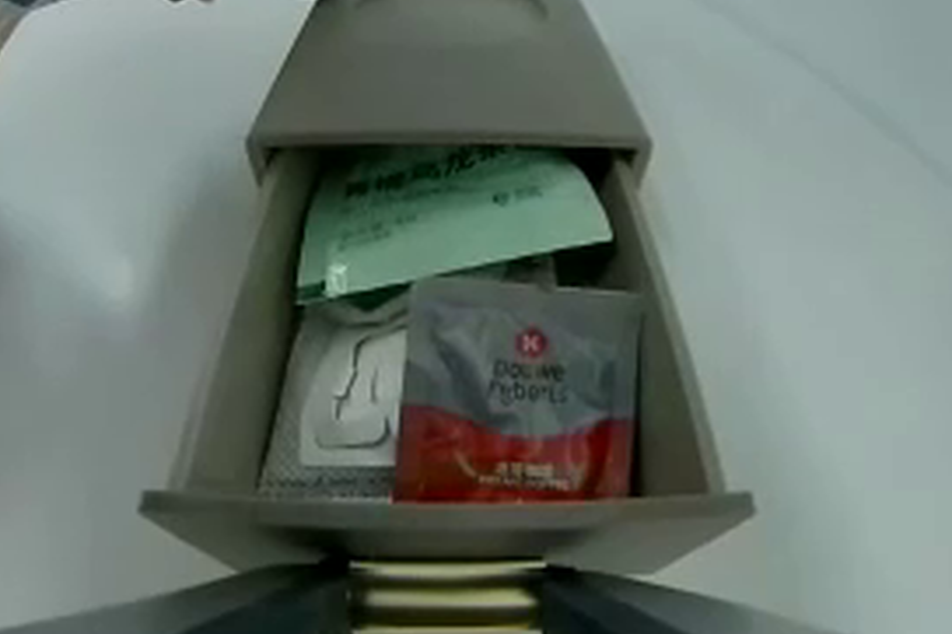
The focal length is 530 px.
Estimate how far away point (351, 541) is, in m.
0.102
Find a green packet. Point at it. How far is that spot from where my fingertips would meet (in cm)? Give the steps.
Where the fingertips would meet: at (427, 561), depth ≈ 10.7 cm
Green packet: at (439, 218), depth ≈ 14.5 cm
Ahead = object depth - fingertip depth = 14.5 - 10.7 = 3.8 cm
Right of the fingertips ≈ 0.1 cm
Down from the fingertips ≈ -7.9 cm
Total distance = √(ahead² + right² + down²) = √(3.8² + 0.1² + (-7.9)²) = 8.8 cm
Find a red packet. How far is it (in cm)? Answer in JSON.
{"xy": [519, 401], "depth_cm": 13.1}
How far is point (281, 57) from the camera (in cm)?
31.8
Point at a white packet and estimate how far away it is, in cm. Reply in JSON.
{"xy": [344, 401], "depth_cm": 13.6}
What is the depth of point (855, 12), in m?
0.282
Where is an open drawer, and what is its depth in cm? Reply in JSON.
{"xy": [439, 516], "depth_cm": 9.9}
